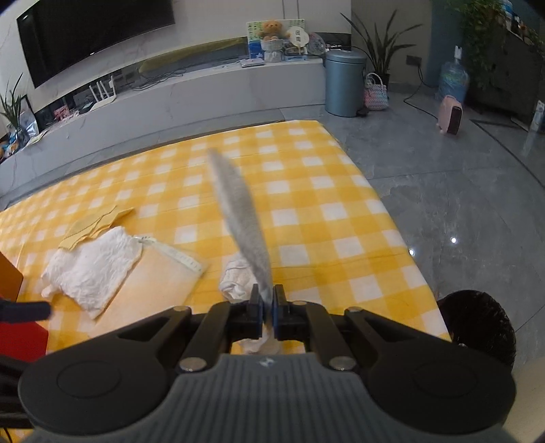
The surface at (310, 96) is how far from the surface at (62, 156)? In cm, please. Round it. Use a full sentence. In the real scene, the surface at (62, 156) and the surface at (310, 96) are separated by 186 cm, point to point.
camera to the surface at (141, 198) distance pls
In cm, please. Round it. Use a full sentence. The z-distance from the camera to the surface at (141, 198) is 35 cm.
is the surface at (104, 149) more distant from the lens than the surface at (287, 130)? yes
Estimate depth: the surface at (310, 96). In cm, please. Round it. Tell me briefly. The depth of the surface at (310, 96) is 146 cm.
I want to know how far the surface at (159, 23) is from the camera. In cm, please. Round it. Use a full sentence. From the viewpoint of this photo, the surface at (159, 23) is 107 cm away.
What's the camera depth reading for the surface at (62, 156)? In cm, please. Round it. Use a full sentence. Measured from the camera, the surface at (62, 156) is 141 cm away.
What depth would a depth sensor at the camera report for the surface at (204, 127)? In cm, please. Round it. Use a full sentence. From the look of it, the surface at (204, 127) is 142 cm from the camera.
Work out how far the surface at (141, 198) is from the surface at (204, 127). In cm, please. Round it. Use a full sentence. The distance separating the surface at (141, 198) and the surface at (204, 127) is roughly 122 cm.
